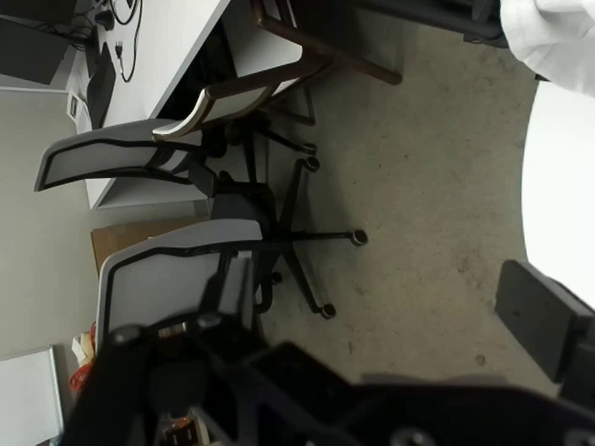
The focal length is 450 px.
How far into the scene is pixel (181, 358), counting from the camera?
0.11 m
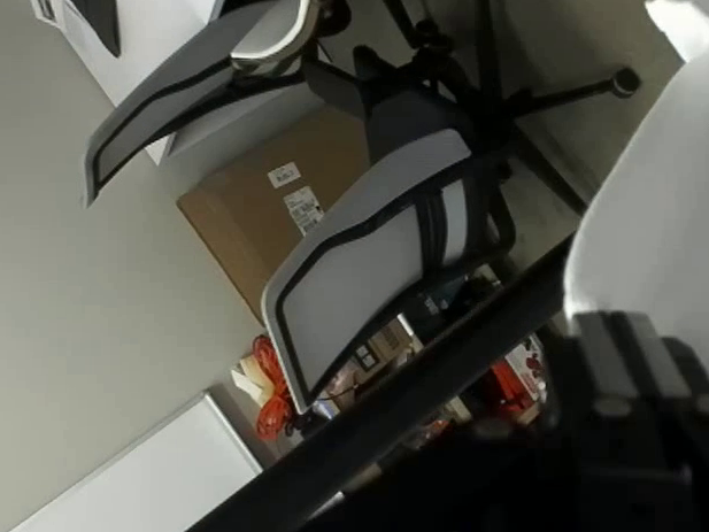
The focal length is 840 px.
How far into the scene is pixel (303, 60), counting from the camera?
1.75 m
